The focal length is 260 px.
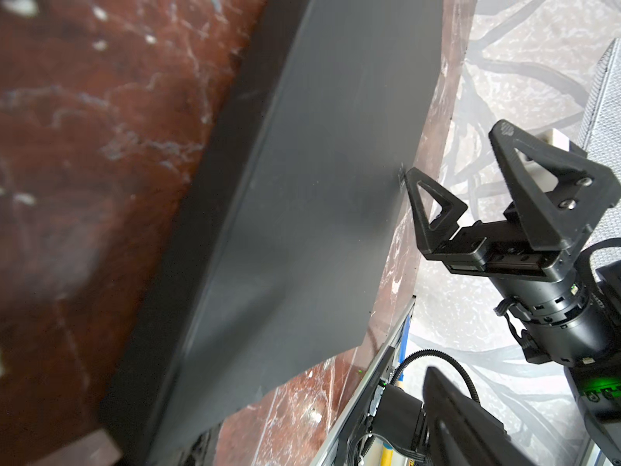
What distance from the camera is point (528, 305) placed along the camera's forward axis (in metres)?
0.208

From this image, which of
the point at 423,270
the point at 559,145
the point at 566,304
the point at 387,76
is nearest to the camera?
the point at 387,76

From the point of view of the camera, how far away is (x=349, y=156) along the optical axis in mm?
128

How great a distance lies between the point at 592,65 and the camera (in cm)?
42.9

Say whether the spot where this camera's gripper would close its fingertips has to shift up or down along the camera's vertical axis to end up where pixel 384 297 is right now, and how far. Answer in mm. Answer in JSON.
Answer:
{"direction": "down", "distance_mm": 25}

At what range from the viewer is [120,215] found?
6.0 centimetres

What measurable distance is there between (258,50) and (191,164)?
3.6 centimetres

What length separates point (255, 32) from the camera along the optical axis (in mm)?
78

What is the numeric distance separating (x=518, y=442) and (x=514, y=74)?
707 mm

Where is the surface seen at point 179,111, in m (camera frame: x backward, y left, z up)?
(-0.066, 0.032, 0.028)

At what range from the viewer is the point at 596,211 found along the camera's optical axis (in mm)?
151

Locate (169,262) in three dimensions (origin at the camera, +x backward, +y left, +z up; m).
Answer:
(-0.069, 0.036, -0.007)

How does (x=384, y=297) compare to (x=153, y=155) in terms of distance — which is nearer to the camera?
(x=153, y=155)

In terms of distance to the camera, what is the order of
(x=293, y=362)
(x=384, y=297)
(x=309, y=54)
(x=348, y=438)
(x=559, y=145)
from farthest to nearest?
(x=384, y=297), (x=348, y=438), (x=559, y=145), (x=293, y=362), (x=309, y=54)

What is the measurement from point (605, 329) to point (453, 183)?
0.400 meters

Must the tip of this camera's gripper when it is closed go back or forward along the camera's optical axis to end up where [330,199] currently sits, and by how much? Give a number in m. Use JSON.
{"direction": "forward", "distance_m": 0.026}

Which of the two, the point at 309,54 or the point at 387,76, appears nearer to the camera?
the point at 309,54

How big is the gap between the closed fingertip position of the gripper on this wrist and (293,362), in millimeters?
43

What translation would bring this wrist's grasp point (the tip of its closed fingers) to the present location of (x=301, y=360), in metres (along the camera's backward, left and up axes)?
(-0.049, 0.008, -0.014)

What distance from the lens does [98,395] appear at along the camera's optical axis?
0.066 meters

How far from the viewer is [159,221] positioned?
0.069m

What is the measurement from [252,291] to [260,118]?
48 mm

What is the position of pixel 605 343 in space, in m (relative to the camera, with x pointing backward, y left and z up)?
(-0.201, -0.239, -0.084)

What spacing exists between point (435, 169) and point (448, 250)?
0.280 meters

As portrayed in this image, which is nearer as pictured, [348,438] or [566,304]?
[566,304]

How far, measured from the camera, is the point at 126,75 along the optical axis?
0.182 feet

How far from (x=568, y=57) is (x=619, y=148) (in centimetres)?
17.3
